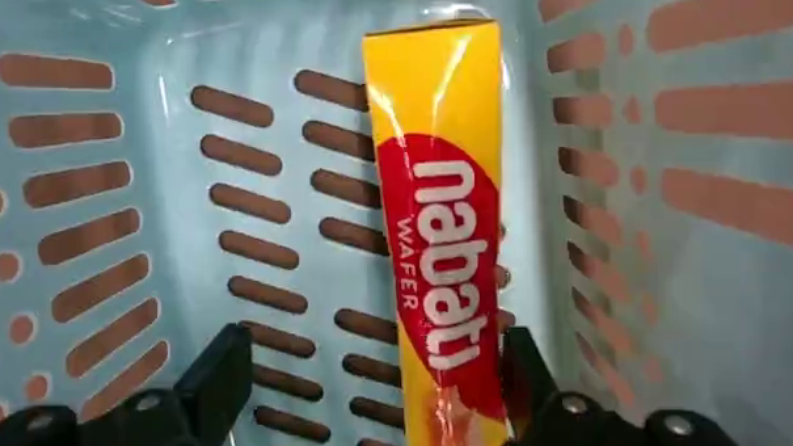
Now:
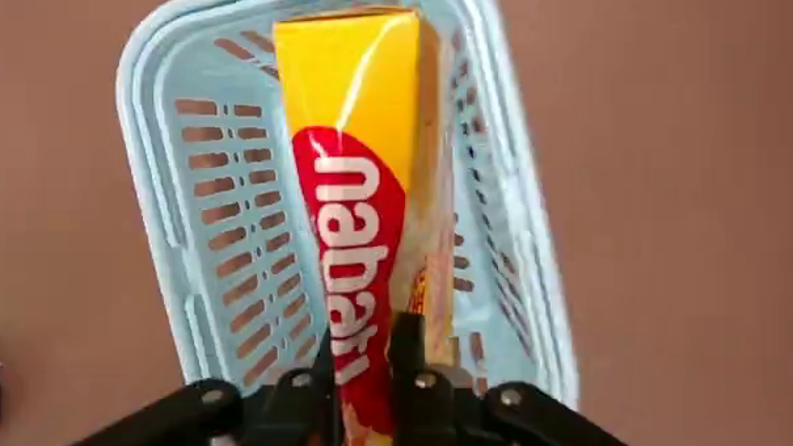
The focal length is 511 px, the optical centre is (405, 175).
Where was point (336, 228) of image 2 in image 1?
moved
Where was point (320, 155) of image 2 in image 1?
moved
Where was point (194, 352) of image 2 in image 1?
out of view
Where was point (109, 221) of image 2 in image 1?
out of view
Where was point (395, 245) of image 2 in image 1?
moved
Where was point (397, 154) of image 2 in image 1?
moved
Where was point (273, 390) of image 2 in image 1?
on the gripper
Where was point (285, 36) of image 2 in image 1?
moved
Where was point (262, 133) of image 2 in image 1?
[108, 125]
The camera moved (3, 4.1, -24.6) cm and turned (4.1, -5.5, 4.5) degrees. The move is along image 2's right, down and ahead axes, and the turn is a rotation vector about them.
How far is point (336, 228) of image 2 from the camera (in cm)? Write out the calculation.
Same point in image 1: it moved, so can't triangulate
Estimated depth: about 10.8 cm
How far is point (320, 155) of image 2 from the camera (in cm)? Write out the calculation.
Same point in image 1: it moved, so can't triangulate
Estimated depth: about 10.5 cm
